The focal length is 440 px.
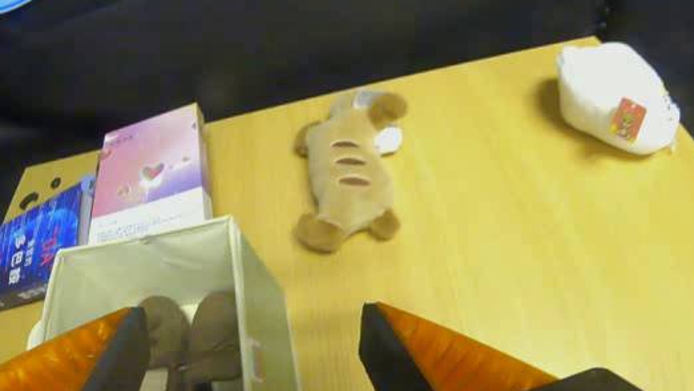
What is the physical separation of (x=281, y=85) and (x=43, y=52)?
437 millimetres

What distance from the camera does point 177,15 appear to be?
23.30 inches

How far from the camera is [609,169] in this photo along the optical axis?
21.01 inches

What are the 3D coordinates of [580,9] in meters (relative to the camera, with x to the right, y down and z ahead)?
(0.553, -0.441, 0.799)

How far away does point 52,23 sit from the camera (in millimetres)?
533

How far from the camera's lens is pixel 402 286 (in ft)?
1.580

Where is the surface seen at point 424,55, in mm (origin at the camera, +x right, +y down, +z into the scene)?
(156, -296, 778)

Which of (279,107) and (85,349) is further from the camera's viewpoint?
(279,107)

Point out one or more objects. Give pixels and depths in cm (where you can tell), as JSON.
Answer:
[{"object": "open white storage box", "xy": [275, 341]}, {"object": "blue box", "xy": [29, 249], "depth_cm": 51.7}, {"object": "pink box", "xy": [152, 170], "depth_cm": 52.3}, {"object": "tan plush toy", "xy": [348, 170], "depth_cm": 51.9}, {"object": "wooden table", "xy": [563, 274], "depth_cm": 45.1}, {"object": "red label", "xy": [630, 123], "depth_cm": 44.7}]

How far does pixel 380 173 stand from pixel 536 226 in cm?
20.9

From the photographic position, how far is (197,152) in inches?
20.94

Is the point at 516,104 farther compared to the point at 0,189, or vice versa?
the point at 0,189

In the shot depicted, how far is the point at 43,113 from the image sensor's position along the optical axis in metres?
0.688

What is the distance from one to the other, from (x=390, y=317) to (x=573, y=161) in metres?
0.520

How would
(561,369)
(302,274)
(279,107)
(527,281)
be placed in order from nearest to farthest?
1. (561,369)
2. (527,281)
3. (302,274)
4. (279,107)

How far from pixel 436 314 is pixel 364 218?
0.150 meters

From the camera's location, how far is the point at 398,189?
57.9 centimetres

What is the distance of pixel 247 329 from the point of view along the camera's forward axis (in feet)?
0.970
